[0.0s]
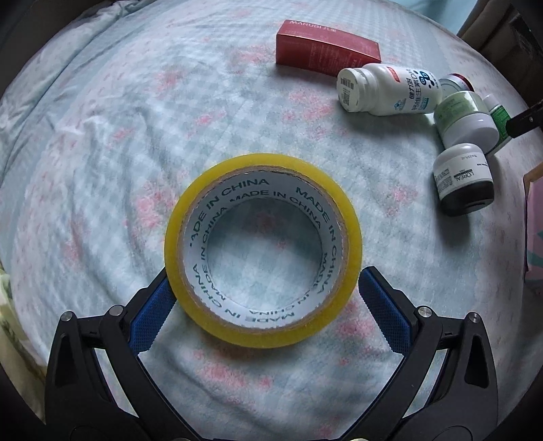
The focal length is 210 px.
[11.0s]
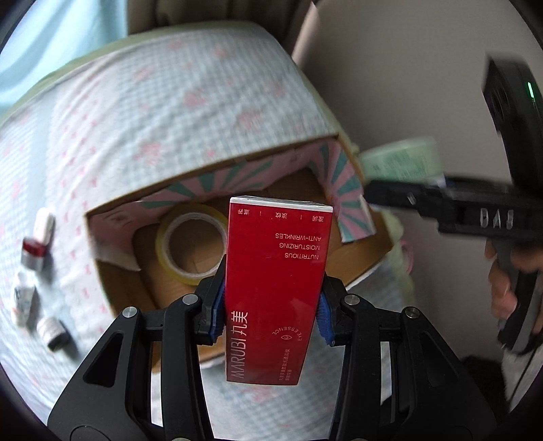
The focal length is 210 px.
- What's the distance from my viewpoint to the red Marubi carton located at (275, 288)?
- The depth is 83 millimeters.
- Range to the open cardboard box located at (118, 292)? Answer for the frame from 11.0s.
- Close to 156 millimeters.
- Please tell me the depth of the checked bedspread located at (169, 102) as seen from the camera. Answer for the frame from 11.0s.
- Maybe 298 millimeters.
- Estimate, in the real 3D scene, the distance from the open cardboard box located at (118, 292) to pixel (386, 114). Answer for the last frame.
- Somewhere around 617 millimeters.
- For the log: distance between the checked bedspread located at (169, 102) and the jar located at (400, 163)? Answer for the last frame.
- Around 353 millimeters, point to point.
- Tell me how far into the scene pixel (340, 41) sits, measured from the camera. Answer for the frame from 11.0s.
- 437 millimeters from the camera.
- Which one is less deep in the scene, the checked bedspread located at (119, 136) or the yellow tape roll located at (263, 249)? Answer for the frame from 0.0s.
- Pretty sure it's the yellow tape roll.
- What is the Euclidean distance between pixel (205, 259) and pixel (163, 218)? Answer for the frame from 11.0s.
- My estimate is 78 millimeters.
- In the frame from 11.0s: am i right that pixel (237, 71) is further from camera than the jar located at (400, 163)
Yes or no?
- yes
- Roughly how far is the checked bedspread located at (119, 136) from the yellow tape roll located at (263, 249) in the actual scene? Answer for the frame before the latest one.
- 184 millimeters or so.
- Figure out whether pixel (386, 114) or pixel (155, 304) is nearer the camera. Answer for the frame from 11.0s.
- Closer: pixel (155, 304)
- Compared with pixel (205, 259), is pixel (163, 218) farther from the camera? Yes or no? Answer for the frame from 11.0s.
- no
